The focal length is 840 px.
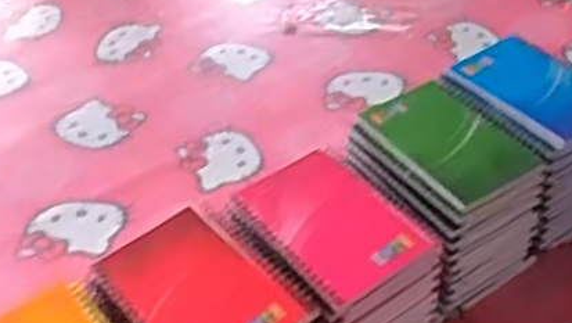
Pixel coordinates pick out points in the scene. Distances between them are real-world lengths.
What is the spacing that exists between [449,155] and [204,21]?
454mm

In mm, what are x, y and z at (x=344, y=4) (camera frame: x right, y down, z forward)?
(69, -187, 988)

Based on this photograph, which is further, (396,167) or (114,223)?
(114,223)

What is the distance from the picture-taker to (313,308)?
1.746ft

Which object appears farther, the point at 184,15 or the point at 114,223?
the point at 184,15

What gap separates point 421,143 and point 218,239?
17.1 cm

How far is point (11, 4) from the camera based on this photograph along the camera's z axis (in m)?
1.07

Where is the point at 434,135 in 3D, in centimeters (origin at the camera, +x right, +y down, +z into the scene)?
(11.4, -2.0, 63.6)

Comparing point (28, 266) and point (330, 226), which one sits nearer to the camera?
point (330, 226)

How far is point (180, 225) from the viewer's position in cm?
58.2

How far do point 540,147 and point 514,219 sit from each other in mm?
58

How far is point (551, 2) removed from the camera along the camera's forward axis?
96.4 centimetres

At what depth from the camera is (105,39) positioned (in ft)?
3.20

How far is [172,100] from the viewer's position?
87.2cm

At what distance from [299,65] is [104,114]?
21.0cm

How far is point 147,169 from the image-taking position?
2.618 feet

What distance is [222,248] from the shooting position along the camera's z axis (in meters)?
0.57

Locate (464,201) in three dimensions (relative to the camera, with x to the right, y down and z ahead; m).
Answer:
(0.124, 0.028, 0.577)

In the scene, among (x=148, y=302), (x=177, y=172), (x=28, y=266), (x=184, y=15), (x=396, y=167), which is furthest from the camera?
(x=184, y=15)

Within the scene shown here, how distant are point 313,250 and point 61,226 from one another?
0.917 feet

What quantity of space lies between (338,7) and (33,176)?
1.305 ft

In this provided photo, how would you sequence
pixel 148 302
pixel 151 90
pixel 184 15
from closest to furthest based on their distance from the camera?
pixel 148 302, pixel 151 90, pixel 184 15

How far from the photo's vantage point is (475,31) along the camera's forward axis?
3.042 feet
